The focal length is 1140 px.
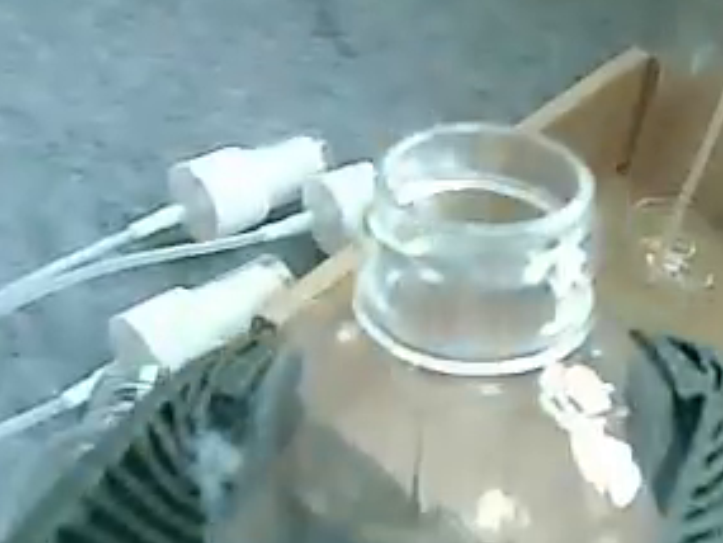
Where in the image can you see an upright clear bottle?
(478, 262)

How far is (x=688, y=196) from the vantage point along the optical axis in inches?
11.22

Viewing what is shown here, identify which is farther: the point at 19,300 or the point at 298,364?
the point at 19,300

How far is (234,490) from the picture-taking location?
10.3 cm

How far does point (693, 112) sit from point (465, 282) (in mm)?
192

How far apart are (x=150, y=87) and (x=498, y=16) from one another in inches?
4.79

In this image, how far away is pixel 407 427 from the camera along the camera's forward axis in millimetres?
100

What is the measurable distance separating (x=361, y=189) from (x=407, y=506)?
20.2 cm

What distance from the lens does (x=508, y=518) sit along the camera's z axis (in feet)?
0.322

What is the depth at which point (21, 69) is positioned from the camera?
0.347 metres

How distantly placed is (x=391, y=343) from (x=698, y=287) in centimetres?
21.8

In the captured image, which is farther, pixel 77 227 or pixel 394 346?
pixel 77 227

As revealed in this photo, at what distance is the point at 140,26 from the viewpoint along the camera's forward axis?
36.7 cm

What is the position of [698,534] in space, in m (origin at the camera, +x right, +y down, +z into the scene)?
(0.027, 0.021, 0.093)

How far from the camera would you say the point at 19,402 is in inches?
10.66

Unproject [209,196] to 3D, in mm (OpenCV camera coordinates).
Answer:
(-38, -19, 292)

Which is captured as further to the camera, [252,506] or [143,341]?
[143,341]

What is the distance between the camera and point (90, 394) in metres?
0.270
